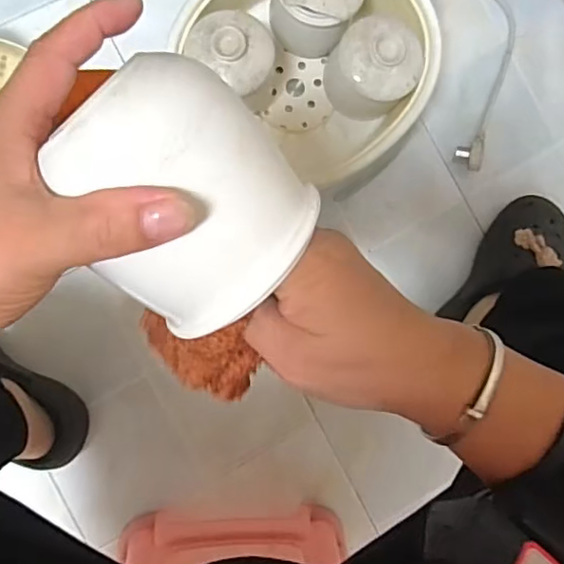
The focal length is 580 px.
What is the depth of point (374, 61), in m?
0.574
